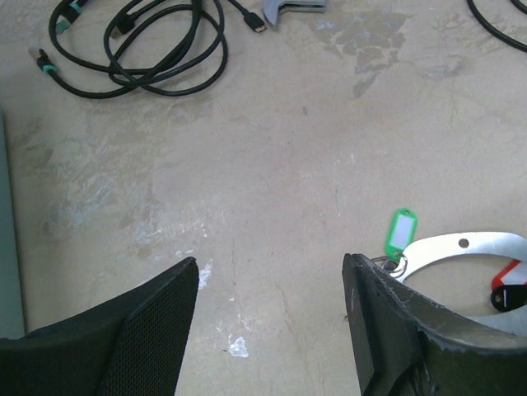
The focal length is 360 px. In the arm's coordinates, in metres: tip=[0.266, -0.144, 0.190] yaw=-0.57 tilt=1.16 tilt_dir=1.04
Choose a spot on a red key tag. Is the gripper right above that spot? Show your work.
Red key tag: at (520, 272)
Where the gripper would land: (300, 290)
Gap right in the image ≈ 0.191 m
Gap up in the image ≈ 0.013 m
Image right, in the arm's axes = (cos(yaw), sin(yaw)) = (cos(-0.57), sin(-0.57)) = (0.842, -0.540)
Image up, in the arm's axes = (-sin(yaw), cos(yaw)) = (0.540, 0.842)
Move = gap right × image right + gap up × image up = 0.191 × (0.842, -0.540) + 0.013 × (0.540, 0.842) = (0.168, -0.092) m
New position = tip + move = (0.266, -0.144) + (0.168, -0.092) = (0.434, -0.236) m
Length of the move = √(0.168² + (-0.092)²) = 0.192 m
Lined up (within 0.02 m)? 0.192 ≥ 0.02, so no
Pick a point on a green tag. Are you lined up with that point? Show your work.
Green tag: at (403, 224)
Where the gripper would land: (300, 290)
Gap right in the image ≈ 0.094 m
Gap up in the image ≈ 0.057 m
Image right, in the arm's axes = (cos(yaw), sin(yaw)) = (cos(-0.57), sin(-0.57)) = (0.842, -0.540)
Image up, in the arm's axes = (-sin(yaw), cos(yaw)) = (0.540, 0.842)
Move = gap right × image right + gap up × image up = 0.094 × (0.842, -0.540) + 0.057 × (0.540, 0.842) = (0.110, -0.003) m
New position = tip + move = (0.266, -0.144) + (0.110, -0.003) = (0.376, -0.147) m
Length of the move = √(0.110² + (-0.003)²) = 0.110 m
Lined up (within 0.02 m)? 0.110 ≥ 0.02, so no
